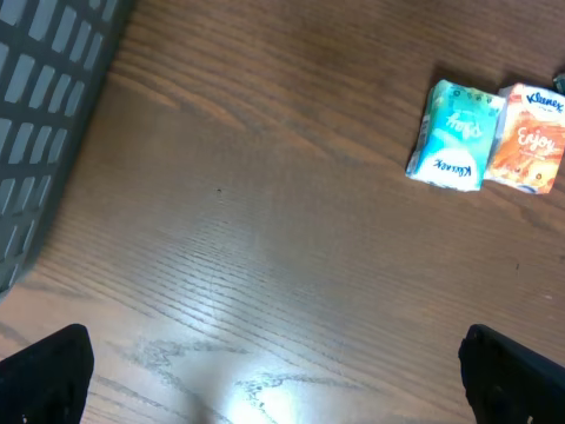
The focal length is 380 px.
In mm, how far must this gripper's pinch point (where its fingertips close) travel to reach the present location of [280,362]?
261

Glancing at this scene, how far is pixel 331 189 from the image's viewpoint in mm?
324

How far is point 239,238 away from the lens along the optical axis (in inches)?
12.91

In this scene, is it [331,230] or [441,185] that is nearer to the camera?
[441,185]

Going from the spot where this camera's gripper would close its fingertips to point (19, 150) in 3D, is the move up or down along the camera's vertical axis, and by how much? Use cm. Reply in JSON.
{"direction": "up", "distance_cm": 7.1}

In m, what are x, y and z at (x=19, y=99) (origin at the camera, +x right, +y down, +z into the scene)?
(-0.144, -0.061, 0.204)

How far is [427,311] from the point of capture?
1.087ft

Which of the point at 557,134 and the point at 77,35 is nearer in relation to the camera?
the point at 77,35

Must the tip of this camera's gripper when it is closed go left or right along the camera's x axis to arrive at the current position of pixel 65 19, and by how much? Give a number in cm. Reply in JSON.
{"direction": "left", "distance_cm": 12.2}

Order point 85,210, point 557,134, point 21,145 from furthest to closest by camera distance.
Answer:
point 85,210 > point 557,134 > point 21,145

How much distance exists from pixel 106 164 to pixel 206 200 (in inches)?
3.62

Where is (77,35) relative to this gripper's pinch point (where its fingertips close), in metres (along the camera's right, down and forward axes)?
(-0.126, -0.145, 0.140)

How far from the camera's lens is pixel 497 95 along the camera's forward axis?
290 millimetres

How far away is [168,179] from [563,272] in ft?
1.131

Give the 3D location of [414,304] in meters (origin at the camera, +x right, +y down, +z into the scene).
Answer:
(0.114, 0.080, 0.331)

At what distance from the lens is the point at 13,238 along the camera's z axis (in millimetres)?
261

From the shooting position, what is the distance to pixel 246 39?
315mm

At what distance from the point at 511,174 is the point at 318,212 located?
0.149 m

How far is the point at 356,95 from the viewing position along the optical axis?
1.041 ft

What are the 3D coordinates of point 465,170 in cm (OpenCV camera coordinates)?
(13.7, -3.1, 28.9)

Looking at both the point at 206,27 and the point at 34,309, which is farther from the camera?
the point at 34,309

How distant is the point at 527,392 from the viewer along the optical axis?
72mm

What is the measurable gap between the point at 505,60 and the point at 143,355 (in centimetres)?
39.8

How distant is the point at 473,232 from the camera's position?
1.067 feet

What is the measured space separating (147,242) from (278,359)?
0.506 feet

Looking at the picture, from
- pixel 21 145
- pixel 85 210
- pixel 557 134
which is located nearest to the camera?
pixel 21 145

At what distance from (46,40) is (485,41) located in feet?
1.041
